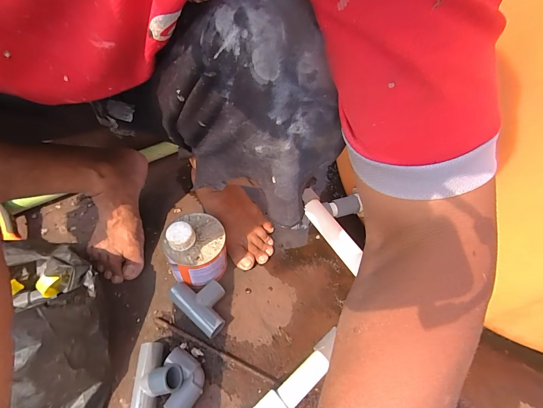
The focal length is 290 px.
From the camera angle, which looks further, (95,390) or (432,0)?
(95,390)

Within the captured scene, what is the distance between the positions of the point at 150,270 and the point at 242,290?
172 millimetres

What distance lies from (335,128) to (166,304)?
17.19 inches

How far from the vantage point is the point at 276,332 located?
1.569ft

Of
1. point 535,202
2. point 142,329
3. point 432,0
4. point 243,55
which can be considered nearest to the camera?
point 432,0

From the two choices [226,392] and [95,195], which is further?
[95,195]

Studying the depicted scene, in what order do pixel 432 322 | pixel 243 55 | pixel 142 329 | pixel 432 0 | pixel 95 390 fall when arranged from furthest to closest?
pixel 142 329 > pixel 95 390 > pixel 432 322 > pixel 243 55 > pixel 432 0

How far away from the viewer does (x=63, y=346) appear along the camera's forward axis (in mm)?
364

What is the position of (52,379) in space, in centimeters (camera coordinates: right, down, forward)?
(-26.4, 21.2, 35.1)

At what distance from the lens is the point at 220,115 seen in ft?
0.653

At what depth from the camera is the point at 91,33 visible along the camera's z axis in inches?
7.78

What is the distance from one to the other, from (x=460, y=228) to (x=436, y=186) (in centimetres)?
3.4

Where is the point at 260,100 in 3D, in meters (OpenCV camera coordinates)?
(-0.006, -0.059, 0.164)

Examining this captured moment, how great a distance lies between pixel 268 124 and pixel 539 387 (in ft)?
1.999

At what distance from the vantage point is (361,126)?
0.159m

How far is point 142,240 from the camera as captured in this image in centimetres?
53.2

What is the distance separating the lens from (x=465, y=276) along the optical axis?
170 millimetres

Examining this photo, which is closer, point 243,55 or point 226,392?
point 243,55

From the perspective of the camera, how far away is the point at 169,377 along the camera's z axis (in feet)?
1.266

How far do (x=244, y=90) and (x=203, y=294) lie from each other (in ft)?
1.279

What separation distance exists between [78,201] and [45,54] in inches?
19.13

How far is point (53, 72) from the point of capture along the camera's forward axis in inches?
8.47

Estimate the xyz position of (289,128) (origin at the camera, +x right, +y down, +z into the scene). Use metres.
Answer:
(0.011, -0.045, 0.175)
